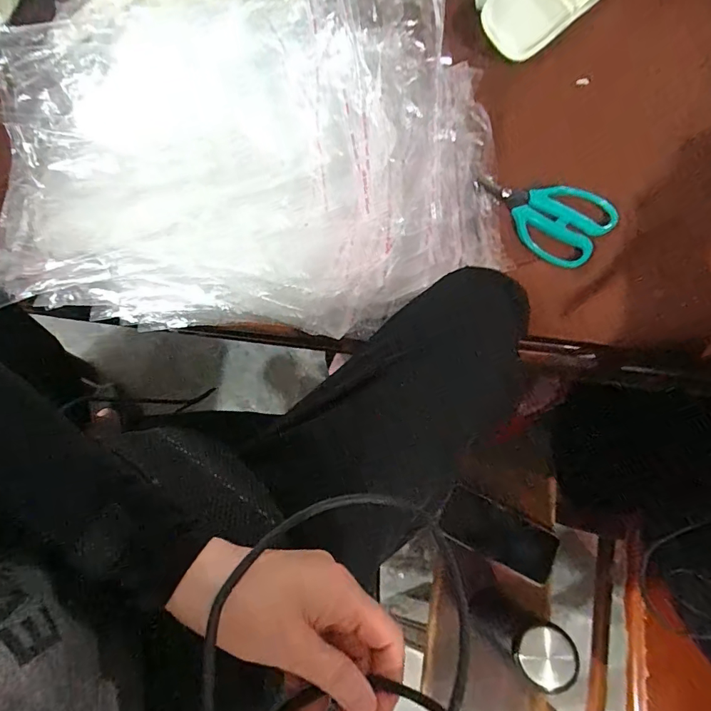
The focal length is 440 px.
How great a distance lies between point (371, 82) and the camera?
0.455 m

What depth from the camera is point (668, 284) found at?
453 mm

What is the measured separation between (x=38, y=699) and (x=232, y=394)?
1113 millimetres

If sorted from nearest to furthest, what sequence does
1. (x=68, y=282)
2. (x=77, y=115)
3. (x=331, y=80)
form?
(x=68, y=282)
(x=331, y=80)
(x=77, y=115)

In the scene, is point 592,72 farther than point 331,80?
Yes

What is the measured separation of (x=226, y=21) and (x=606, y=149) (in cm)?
45.1

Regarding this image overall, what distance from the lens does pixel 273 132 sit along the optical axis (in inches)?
18.73

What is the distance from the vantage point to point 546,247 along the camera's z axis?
476 mm

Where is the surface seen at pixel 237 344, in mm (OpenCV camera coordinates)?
(-347, -30, 1221)

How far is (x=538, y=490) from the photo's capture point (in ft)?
2.262

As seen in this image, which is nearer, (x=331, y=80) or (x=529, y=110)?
(x=331, y=80)

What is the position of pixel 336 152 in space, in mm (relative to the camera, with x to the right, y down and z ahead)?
(-26, -214, 470)

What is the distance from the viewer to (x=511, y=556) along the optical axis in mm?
667

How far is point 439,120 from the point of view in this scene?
0.466 metres

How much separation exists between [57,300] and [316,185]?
328mm

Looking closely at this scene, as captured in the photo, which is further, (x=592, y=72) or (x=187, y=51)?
(x=592, y=72)

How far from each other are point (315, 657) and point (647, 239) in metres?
0.458

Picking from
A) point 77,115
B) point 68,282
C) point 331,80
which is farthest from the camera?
point 77,115

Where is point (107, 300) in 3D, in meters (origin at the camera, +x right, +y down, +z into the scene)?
(-0.266, -0.058, 0.436)

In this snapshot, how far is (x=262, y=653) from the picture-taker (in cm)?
21.0

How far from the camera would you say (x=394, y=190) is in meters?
0.462

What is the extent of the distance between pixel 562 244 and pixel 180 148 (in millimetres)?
423

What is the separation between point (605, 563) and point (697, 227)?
1.972 feet
